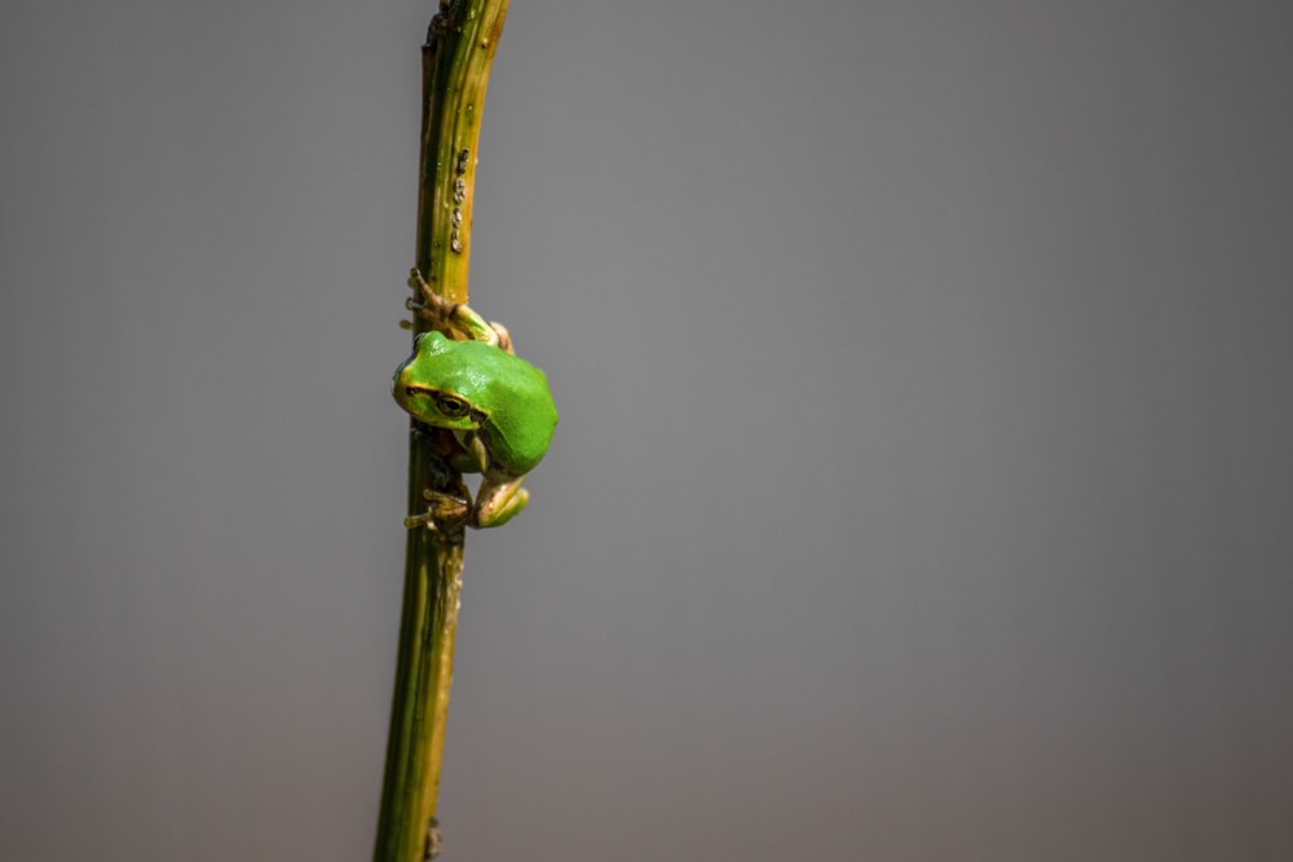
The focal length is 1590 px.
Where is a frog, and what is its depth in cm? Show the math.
Pixel: (473, 409)
Edges: (419, 272), (502, 522)
Size in pixels = sqrt((502 - 419)^2 + (522 - 272)^2) = 263 px
Actual size: about 3.4 cm
Depth = focal length * actual size / size in pixels = 1590 * 3.4 / 263 = 20.6 cm
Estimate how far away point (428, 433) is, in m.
0.205
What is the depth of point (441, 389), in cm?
20.1
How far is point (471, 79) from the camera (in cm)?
19.4
